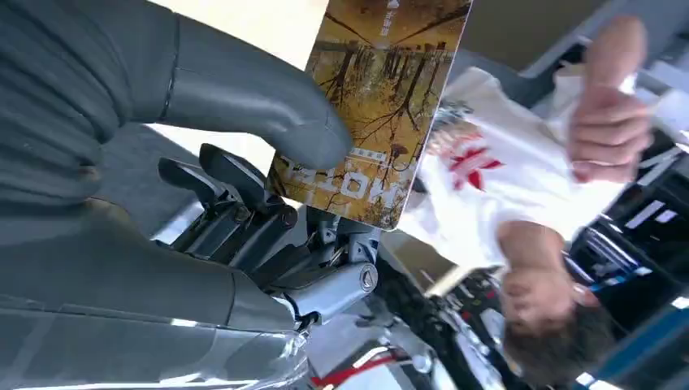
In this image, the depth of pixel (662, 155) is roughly 91.0 in.
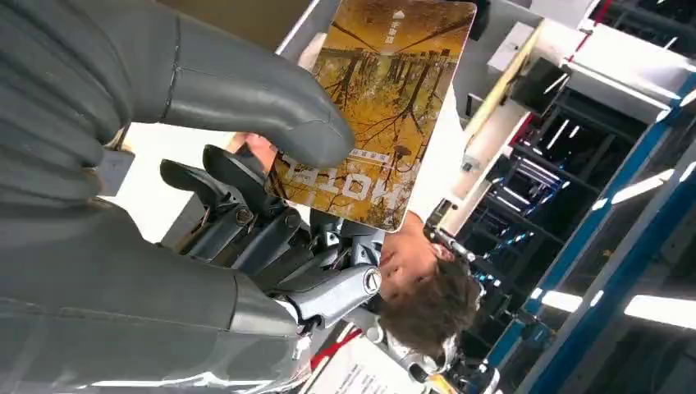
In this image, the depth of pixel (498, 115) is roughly 100.4 in.
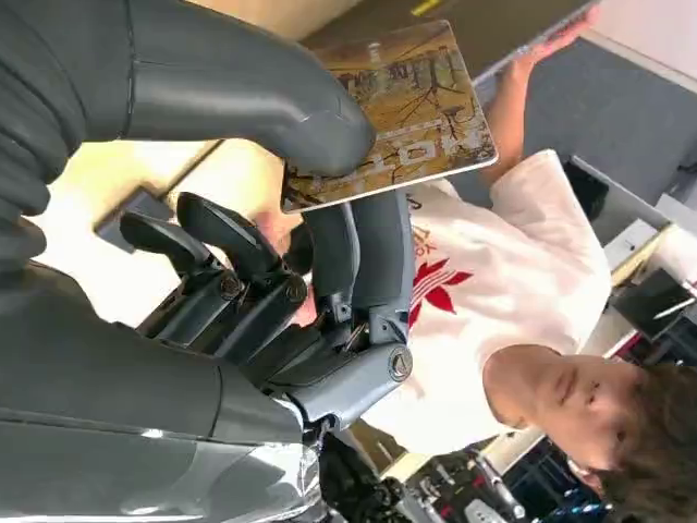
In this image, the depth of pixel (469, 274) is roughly 27.2 in.
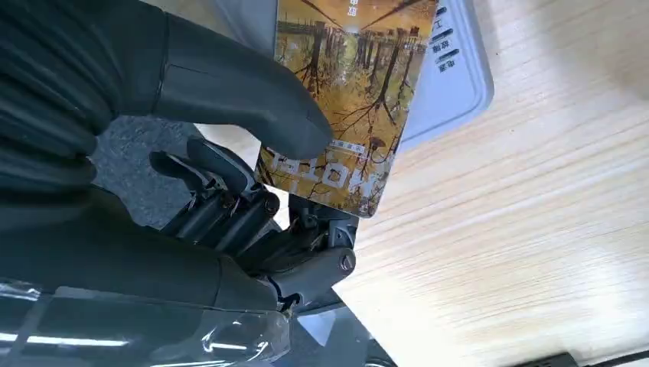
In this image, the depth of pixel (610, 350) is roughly 11.3 in.
